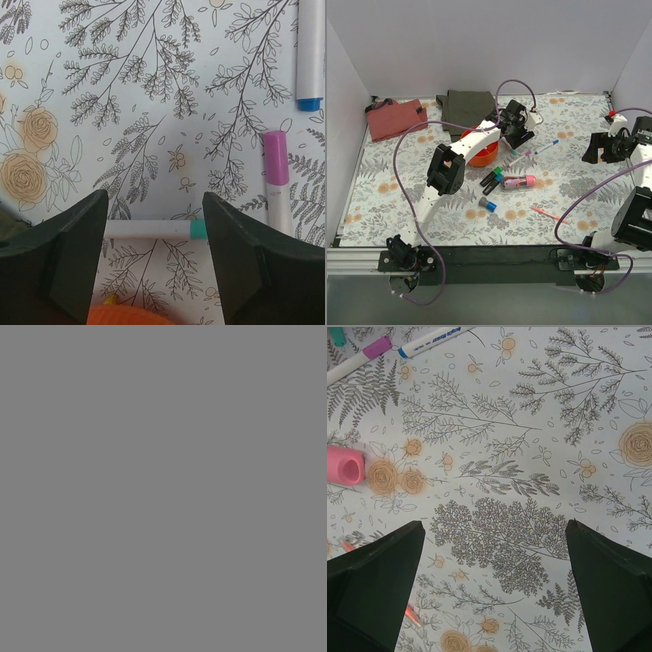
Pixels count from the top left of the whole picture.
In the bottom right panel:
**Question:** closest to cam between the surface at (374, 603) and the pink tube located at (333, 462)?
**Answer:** surface at (374, 603)

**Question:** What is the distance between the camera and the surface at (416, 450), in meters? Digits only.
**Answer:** 0.304

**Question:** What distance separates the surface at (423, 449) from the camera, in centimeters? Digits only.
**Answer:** 30.1

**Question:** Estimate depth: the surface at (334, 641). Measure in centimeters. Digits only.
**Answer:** 7.2

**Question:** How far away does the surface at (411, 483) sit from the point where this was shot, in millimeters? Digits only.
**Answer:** 311

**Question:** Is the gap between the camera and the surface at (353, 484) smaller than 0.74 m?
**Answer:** yes

